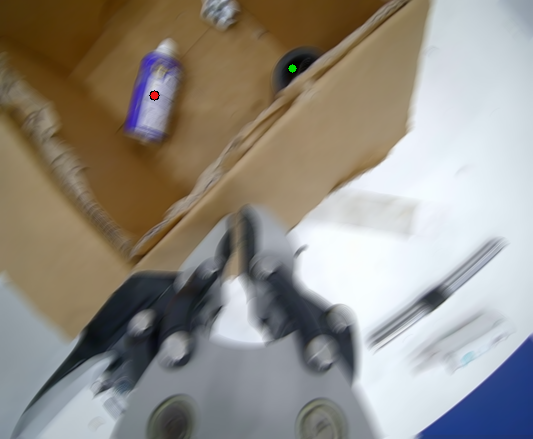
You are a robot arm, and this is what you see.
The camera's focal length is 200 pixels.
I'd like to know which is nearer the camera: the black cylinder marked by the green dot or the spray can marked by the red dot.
The black cylinder.
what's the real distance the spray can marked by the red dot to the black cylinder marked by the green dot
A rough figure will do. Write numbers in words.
One hundred fifty-five millimetres.
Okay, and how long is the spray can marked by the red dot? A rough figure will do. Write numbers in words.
One hundred twenty millimetres.
